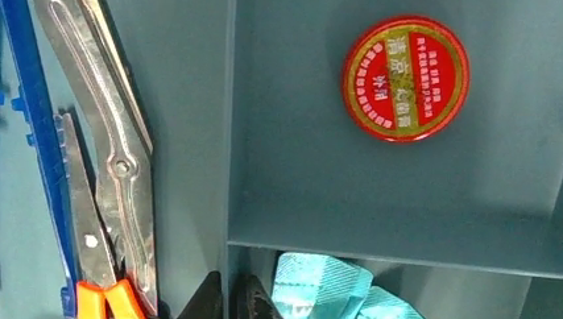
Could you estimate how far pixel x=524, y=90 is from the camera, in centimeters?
12.9 centimeters
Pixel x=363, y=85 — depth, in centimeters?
12.5 centimeters
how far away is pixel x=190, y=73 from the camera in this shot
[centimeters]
13.4 centimeters
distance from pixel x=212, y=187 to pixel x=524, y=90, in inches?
2.9 inches
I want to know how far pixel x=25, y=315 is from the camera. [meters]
0.161 meters
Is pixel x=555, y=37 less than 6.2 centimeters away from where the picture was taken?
no
